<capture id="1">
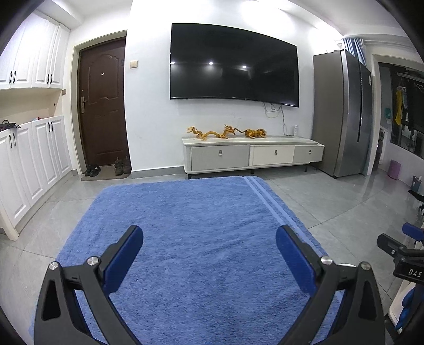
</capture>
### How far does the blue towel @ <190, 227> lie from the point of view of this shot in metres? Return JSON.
{"estimate_m": 0.35}

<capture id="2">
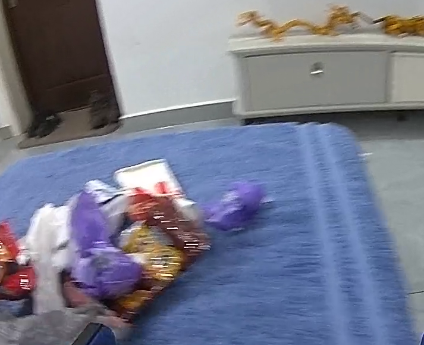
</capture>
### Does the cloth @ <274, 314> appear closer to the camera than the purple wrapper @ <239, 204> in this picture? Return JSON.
{"estimate": true}

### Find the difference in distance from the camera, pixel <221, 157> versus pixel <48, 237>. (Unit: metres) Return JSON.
{"estimate_m": 0.16}

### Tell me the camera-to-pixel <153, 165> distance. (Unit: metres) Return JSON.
{"estimate_m": 0.42}

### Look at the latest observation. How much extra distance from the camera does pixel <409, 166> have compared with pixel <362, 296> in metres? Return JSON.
{"estimate_m": 0.97}

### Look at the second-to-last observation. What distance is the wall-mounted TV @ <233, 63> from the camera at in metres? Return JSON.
{"estimate_m": 1.37}

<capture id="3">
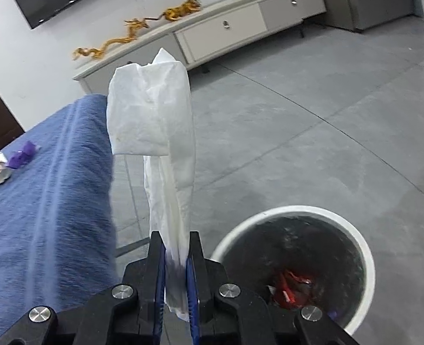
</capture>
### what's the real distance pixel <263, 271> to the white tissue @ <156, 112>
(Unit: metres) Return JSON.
{"estimate_m": 0.45}

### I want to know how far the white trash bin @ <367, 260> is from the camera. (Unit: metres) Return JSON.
{"estimate_m": 0.31}

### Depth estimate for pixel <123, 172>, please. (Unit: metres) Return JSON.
{"estimate_m": 1.15}

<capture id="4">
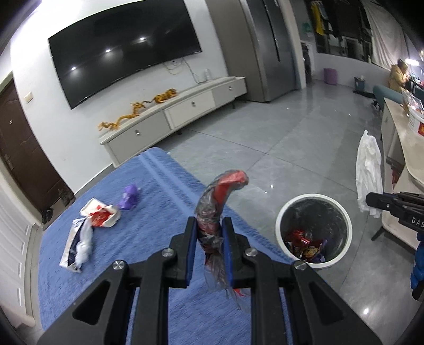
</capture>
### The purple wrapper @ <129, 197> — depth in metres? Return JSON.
{"estimate_m": 0.31}

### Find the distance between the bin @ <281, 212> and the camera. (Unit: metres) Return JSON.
{"estimate_m": 0.45}

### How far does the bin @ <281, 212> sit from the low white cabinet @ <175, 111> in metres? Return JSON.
{"estimate_m": 1.37}

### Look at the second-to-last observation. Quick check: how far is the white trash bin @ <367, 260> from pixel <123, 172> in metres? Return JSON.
{"estimate_m": 1.05}

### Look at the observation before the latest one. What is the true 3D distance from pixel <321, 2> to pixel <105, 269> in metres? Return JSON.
{"estimate_m": 2.14}

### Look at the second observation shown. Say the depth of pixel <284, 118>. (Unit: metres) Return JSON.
{"estimate_m": 1.56}

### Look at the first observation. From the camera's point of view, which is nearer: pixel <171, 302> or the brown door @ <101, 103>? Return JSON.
{"estimate": "pixel <171, 302>"}

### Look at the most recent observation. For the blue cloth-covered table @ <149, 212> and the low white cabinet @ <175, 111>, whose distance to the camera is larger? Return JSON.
{"estimate": "low white cabinet"}

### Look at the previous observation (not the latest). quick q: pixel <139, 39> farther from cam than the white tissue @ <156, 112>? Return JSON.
{"estimate": true}

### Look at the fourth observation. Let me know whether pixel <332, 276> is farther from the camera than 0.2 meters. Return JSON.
{"estimate": true}

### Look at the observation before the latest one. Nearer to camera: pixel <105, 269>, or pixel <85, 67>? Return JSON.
{"estimate": "pixel <105, 269>"}

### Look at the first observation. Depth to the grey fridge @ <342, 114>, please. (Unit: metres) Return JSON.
{"estimate_m": 1.40}

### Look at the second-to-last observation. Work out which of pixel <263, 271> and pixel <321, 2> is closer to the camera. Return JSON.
{"estimate": "pixel <263, 271>"}

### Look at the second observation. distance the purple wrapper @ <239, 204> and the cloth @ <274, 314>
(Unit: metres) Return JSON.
{"estimate_m": 0.12}

